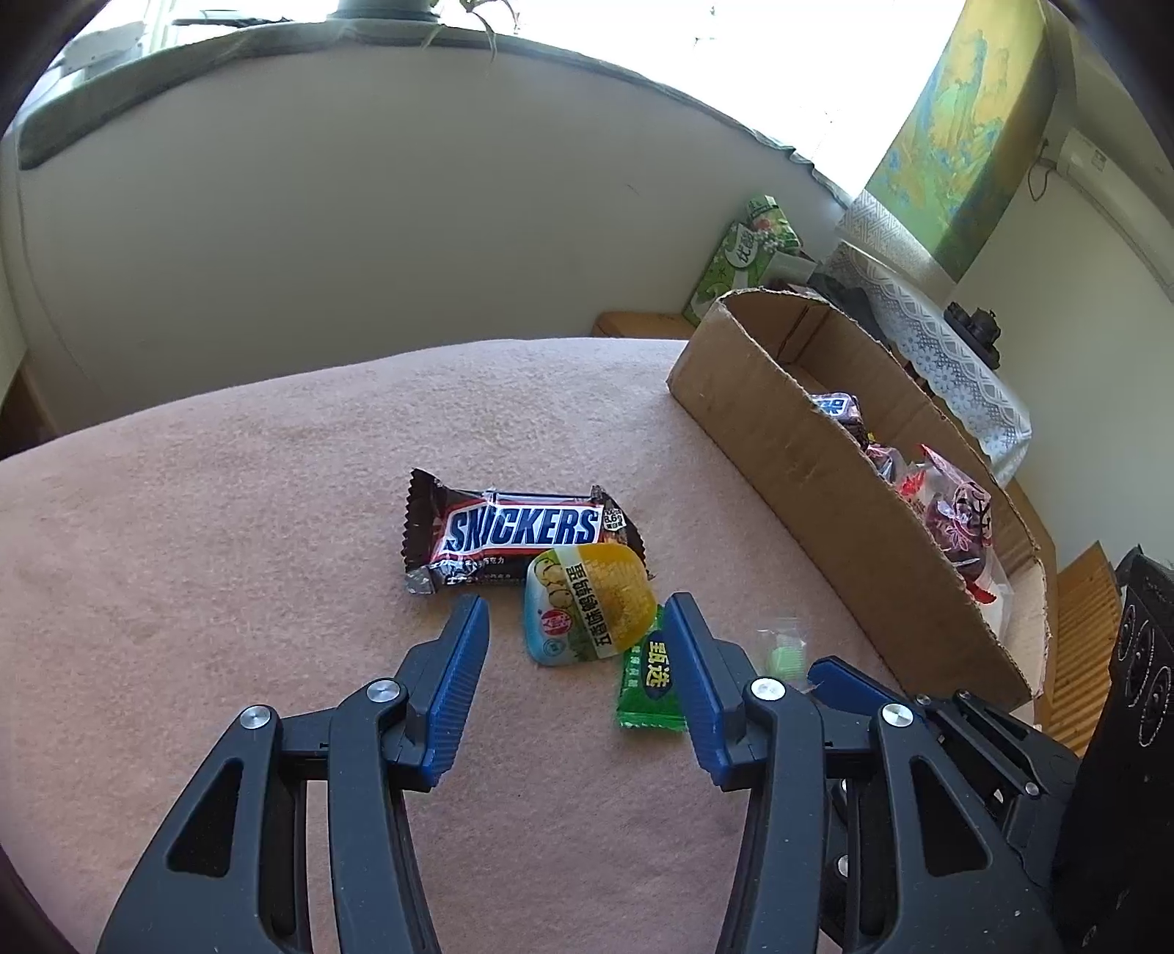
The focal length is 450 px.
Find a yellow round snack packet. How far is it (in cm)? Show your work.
Location: (588, 597)
Edges: (525, 608), (654, 596)
Span in pixels = √((654 - 525)² + (608 - 596)²) = 130 px
Actual span ≈ 4.0 cm
Distance from the camera = focal length × actual span / span in pixels = 450 × 4.0 / 130 = 13.8 cm
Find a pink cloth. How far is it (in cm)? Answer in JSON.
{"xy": [202, 558], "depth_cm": 11.0}
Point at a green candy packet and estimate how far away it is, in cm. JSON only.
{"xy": [650, 704], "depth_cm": 12.9}
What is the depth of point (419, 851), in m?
0.086
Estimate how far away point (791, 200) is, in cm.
72.4
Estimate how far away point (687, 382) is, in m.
0.223
